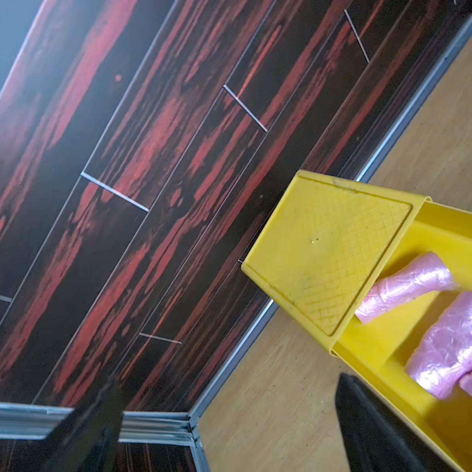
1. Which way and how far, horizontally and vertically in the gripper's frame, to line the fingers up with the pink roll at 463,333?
Right: 8.7 in and down: 3.7 in.
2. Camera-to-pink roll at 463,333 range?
9.6 in.
